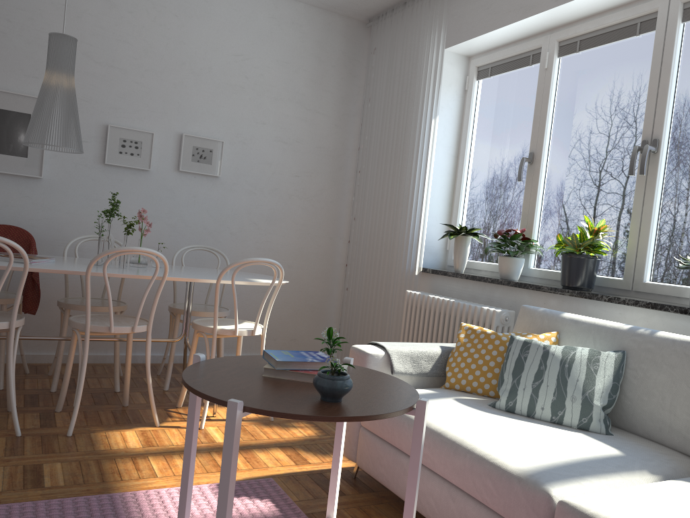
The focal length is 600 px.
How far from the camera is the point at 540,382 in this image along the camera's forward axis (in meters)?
2.28

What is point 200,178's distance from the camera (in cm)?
451

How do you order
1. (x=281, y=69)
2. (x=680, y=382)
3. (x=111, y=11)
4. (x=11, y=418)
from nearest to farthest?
(x=680, y=382) < (x=11, y=418) < (x=111, y=11) < (x=281, y=69)

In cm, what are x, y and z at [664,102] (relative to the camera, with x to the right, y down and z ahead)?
(154, -80, 289)

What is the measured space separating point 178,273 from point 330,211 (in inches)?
76.4

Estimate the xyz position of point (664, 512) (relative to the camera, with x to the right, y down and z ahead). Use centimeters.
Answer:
(81, 62, 151)

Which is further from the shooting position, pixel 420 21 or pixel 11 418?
pixel 420 21

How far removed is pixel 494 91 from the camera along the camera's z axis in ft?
13.2

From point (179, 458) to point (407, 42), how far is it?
3.26 metres

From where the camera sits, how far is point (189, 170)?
14.5 feet

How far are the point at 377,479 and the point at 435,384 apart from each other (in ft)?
1.76

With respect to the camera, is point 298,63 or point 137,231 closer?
point 137,231

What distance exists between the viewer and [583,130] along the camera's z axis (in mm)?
3350

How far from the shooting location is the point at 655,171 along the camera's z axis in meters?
2.90

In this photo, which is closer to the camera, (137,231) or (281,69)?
(137,231)

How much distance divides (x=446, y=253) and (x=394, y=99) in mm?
1236

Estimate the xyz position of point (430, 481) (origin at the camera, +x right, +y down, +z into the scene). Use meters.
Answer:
(0.30, 0.74, 2.09)

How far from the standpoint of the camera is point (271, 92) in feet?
15.5

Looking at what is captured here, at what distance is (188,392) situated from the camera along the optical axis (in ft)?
12.4

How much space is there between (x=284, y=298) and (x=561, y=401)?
3.02m

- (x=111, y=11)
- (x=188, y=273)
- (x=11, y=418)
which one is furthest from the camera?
(x=111, y=11)

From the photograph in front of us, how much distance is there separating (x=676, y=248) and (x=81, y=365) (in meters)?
2.90

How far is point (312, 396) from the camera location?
1.43 m
